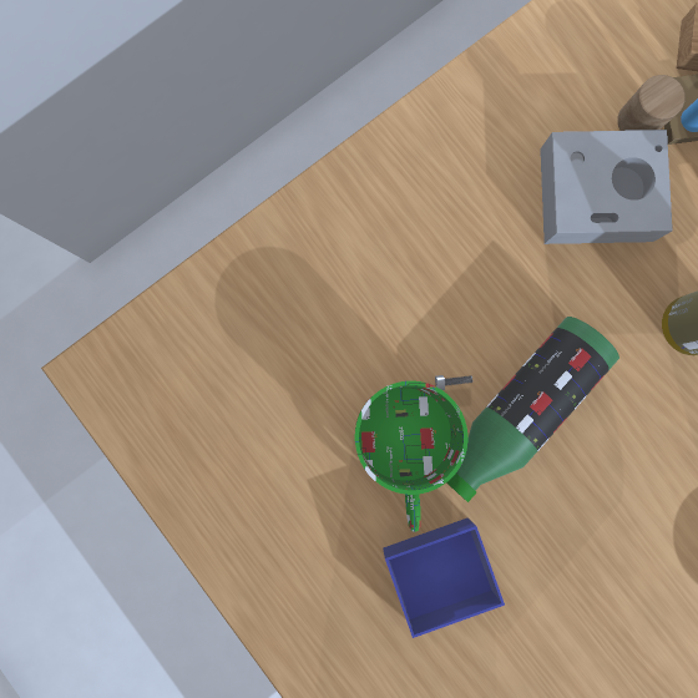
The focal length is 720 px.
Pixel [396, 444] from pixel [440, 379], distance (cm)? 7.8 cm
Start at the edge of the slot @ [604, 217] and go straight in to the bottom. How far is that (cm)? 1.8 cm
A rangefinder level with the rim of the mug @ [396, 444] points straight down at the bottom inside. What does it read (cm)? 8.5 cm
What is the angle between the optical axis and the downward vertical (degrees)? 5°
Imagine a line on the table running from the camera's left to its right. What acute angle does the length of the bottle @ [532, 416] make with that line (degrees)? 48°
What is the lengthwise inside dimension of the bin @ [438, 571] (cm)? 8.5 cm
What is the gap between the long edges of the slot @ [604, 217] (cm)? 1.0 cm
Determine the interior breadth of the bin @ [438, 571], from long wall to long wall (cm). 7.1 cm
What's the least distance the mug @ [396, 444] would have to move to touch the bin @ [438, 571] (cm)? 1.4 cm
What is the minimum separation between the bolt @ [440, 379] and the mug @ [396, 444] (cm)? 0.5 cm
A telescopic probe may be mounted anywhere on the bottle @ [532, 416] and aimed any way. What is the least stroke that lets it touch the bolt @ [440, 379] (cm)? 2.8 cm
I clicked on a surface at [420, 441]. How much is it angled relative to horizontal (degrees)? 0°
